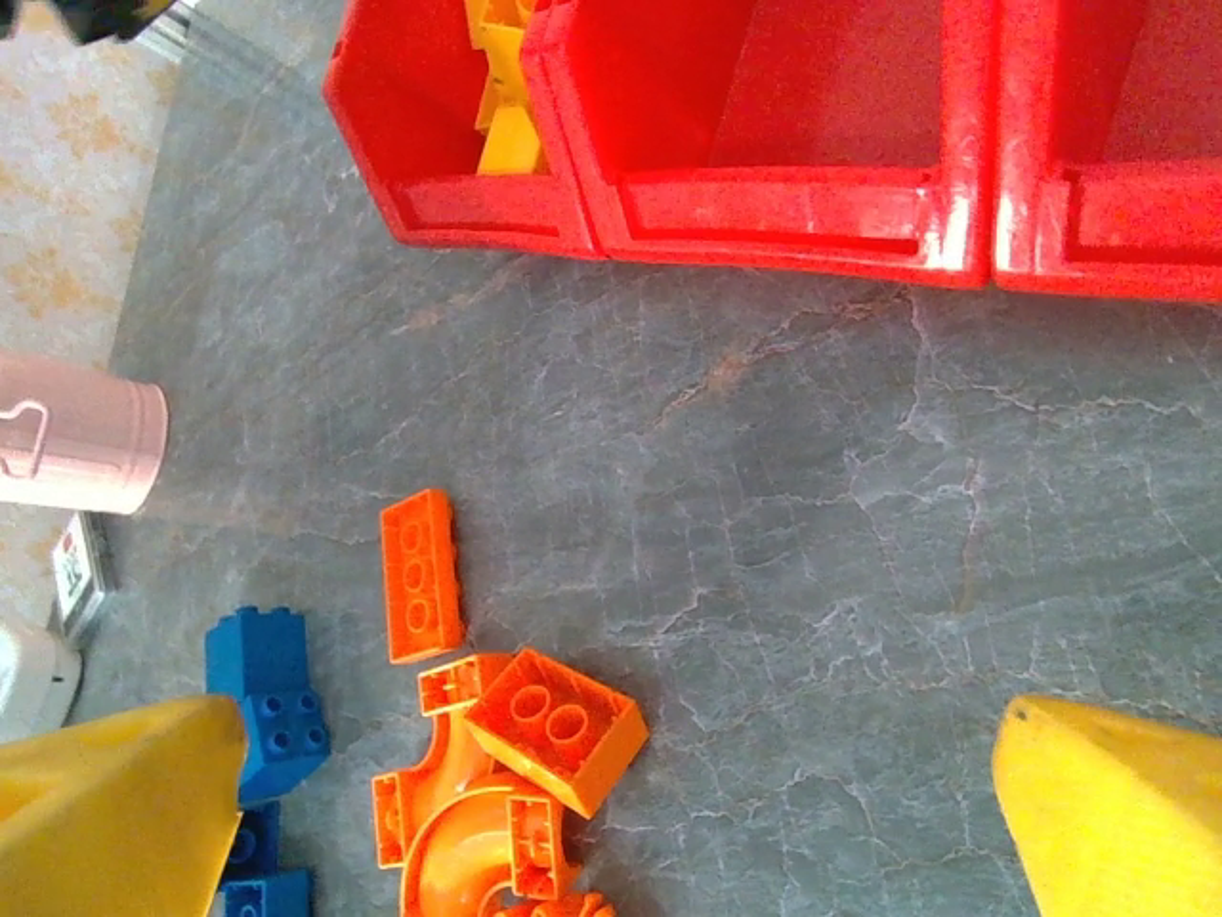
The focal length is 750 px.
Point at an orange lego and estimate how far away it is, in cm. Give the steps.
Location: (558, 726)
Edge pixels: (492, 684), (625, 769)
Size in the image = √((625 - 492)² + (769 - 684)²) = 158 px
Actual size ≈ 5.1 cm
Distance = focal length × actual size / size in the image = 750 × 5.1 / 158 = 24.2 cm
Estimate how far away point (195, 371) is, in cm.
48.0
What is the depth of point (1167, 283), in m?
0.151
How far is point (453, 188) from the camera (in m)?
0.286
